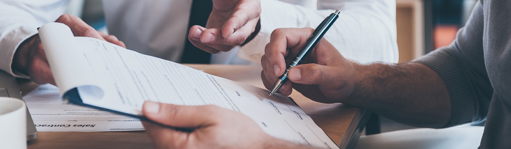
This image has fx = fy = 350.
Prompt: Of the surface at <157, 118> and the pen at <307, 47>, which has the smaller depth?
Response: The nearer one is the surface at <157, 118>.

Prompt: Camera distance of the surface at <326, 79>?
Response: 407 mm or so.

Prompt: Estimate depth: the surface at <407, 84>.
Response: The depth is 499 mm.

Prompt: Estimate depth: the surface at <307, 74>.
Response: It's roughly 395 mm from the lens.

Prompt: Determine the distance from the pen at <307, 47> to the surface at <326, 79>.
Response: Close to 48 mm.

